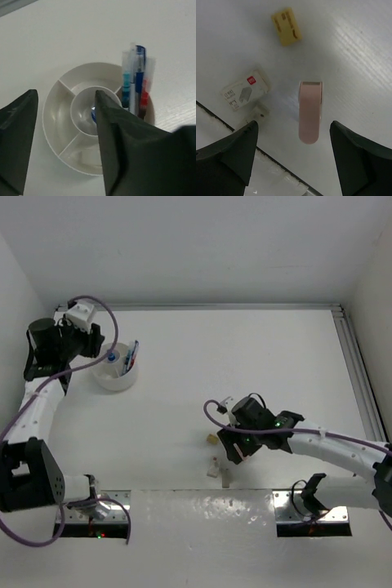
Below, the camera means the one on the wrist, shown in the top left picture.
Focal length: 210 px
**Question:** Tell me whether the jaws would still fall short of the round white plastic tub at 57,112 once pushed 5 in along their axis. Reply YES or NO.
**Answer:** NO.

**Question:** The round white plastic tub at 57,112 — left of the gripper or not? Reply YES or NO.
**Answer:** YES.

